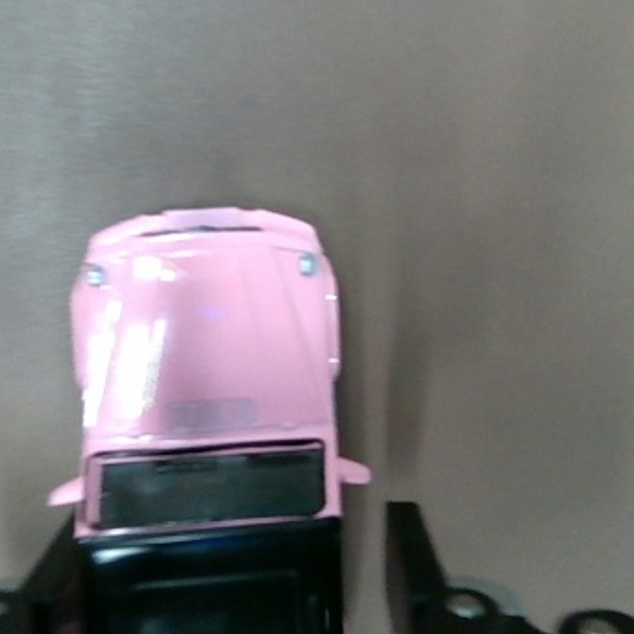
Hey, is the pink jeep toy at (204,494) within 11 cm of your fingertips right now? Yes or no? yes
